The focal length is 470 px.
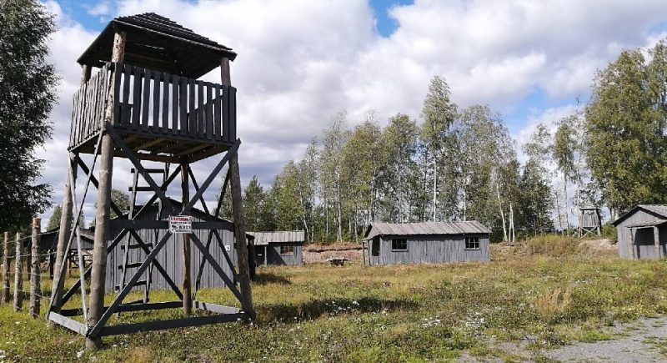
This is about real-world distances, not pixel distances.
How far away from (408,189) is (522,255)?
2090cm

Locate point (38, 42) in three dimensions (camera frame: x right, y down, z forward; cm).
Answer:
(-1348, -637, 2131)

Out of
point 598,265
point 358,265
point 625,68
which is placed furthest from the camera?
point 625,68

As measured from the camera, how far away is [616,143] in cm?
4656

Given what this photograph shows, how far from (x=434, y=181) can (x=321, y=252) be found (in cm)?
1503

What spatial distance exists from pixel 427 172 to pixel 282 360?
53877 millimetres

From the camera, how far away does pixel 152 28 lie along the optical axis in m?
10.6

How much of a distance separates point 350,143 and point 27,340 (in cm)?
4927

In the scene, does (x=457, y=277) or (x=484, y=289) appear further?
(x=457, y=277)

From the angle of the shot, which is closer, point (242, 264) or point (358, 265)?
point (242, 264)

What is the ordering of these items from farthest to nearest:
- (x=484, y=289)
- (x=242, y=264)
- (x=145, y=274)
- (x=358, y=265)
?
(x=358, y=265)
(x=145, y=274)
(x=484, y=289)
(x=242, y=264)

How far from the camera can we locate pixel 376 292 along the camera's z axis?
18.3 meters

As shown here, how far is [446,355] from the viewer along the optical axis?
329 inches

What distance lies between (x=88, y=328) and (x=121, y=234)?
3114 mm

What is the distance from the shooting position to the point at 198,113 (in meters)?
10.9

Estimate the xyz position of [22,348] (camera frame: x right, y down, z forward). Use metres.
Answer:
(-5.99, 3.21, 8.96)

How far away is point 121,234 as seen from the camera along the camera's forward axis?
457 inches

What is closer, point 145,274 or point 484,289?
point 484,289

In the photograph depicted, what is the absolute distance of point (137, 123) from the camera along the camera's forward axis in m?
9.83

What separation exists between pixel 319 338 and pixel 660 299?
471 inches

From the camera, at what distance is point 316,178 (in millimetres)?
65125

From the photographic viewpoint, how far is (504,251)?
4722 centimetres

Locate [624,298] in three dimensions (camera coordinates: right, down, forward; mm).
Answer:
(9324, 3746, 14953)
